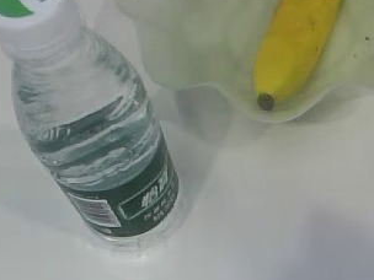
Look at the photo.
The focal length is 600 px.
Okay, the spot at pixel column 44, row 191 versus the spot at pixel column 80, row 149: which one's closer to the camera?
the spot at pixel column 80, row 149

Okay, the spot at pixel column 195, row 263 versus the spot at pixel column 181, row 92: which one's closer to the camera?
the spot at pixel column 195, row 263

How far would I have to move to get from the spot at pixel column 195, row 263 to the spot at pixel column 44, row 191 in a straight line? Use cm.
11.0 cm

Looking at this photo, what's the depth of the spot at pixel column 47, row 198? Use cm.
38.3 cm

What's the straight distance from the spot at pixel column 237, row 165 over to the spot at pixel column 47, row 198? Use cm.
12.0 cm

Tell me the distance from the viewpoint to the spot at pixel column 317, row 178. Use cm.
36.1 cm

